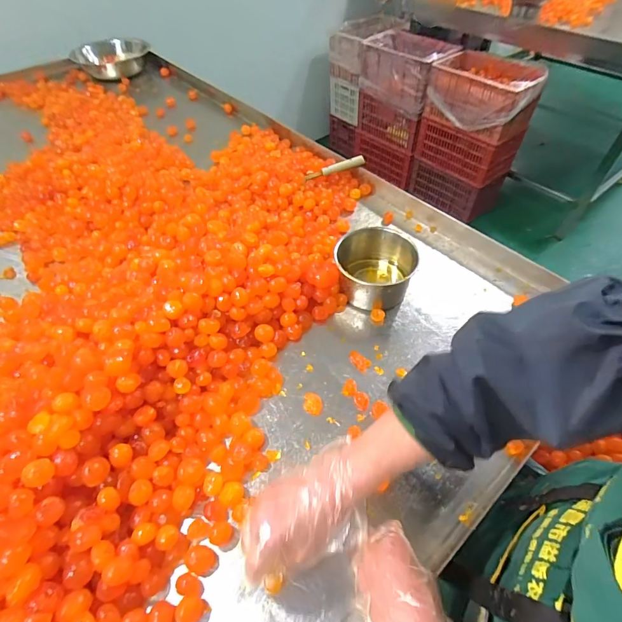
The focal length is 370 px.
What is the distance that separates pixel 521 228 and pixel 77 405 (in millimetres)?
2235

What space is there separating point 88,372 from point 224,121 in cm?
100.8

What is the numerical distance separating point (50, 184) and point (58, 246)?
7.93 inches

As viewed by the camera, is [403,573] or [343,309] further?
[343,309]

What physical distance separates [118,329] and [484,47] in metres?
2.42

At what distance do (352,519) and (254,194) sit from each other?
736 millimetres

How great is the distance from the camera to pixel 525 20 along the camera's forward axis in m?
1.55

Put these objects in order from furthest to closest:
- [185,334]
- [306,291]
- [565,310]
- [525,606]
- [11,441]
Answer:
[306,291], [185,334], [11,441], [525,606], [565,310]

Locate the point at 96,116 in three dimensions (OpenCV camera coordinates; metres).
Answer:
(-0.648, -0.590, 1.108)

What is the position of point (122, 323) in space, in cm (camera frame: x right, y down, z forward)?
(-28.4, 1.9, 55.2)

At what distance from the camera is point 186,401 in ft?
1.75

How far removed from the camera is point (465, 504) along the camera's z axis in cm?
48.0

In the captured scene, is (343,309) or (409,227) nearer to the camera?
(343,309)

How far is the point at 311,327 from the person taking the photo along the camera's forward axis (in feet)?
2.16

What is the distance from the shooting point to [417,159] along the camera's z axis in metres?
2.12

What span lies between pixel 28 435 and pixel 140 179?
60.0 cm

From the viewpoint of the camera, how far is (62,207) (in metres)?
0.83

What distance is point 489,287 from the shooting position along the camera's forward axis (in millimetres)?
713

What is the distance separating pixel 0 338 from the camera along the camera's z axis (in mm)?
616

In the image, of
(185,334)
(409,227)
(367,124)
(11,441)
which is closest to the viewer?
(11,441)

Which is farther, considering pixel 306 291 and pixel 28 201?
pixel 28 201

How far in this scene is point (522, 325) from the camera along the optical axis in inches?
12.15

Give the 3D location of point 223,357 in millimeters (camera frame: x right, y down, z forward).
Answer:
(-139, 74, 582)
